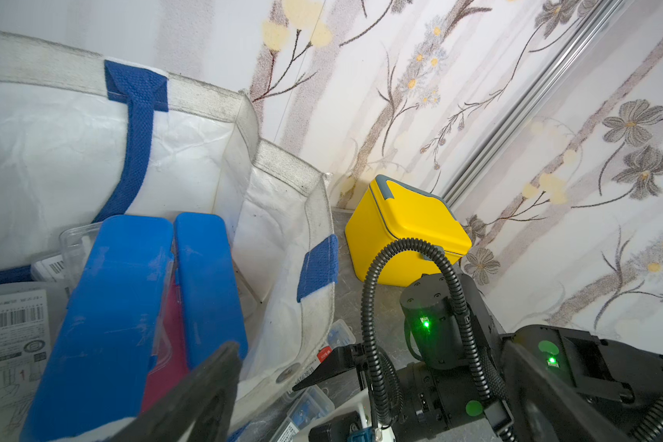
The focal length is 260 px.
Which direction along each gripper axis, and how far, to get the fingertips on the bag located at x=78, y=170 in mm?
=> 250 left, 13 up and 149 forward
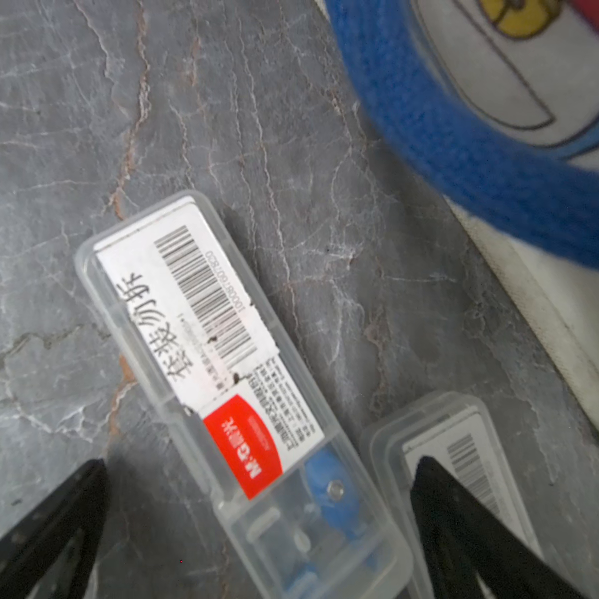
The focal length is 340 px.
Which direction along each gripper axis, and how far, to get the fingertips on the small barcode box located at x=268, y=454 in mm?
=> 3 right, 11 up and 0 forward
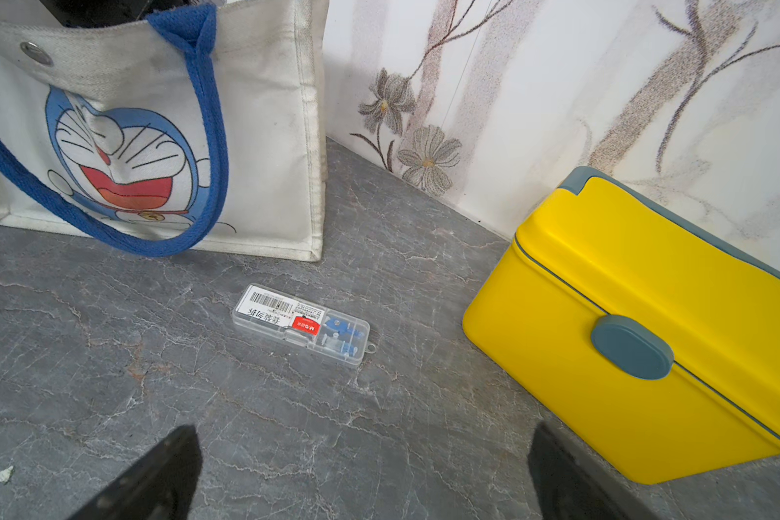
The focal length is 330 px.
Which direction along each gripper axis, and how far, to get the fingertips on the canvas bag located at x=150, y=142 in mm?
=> 148 left, 52 up and 178 forward
